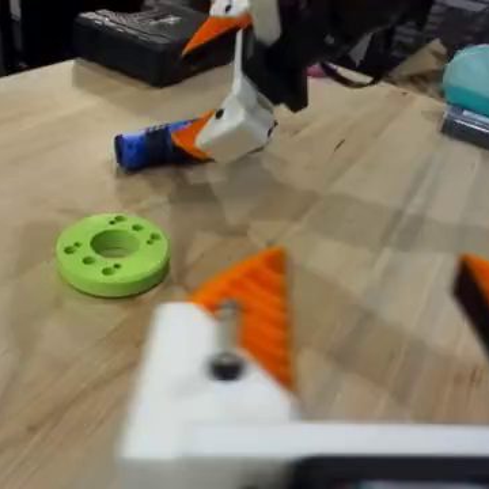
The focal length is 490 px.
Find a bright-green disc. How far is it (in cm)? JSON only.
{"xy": [112, 249], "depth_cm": 42.1}
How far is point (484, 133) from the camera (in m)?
0.752
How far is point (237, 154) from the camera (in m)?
0.460
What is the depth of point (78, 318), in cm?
35.9
